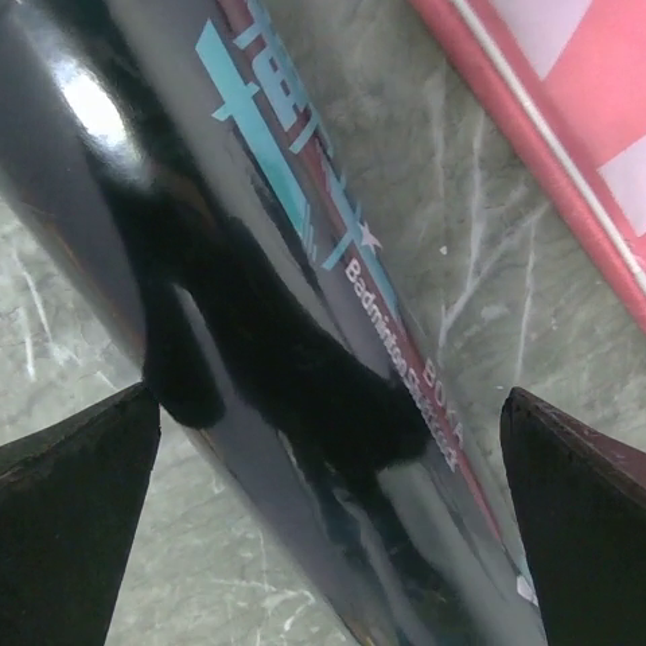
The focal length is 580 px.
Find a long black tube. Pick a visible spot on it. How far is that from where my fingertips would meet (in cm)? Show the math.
Where the fingertips would meet: pixel (329, 394), depth ≈ 14.9 cm
Long black tube: pixel (131, 115), depth ≈ 9.6 cm
Ahead = object depth − fingertip depth = 9.6 − 14.9 = -5.3 cm
Right of the fingertips ≈ -3.1 cm
Down from the fingertips ≈ -5.3 cm
Distance = √(ahead² + right² + down²) = √((-5.3)² + (-3.1)² + (-5.3)²) = 8.1 cm
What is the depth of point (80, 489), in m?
0.104
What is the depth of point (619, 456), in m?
0.097
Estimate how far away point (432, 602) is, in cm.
15.1
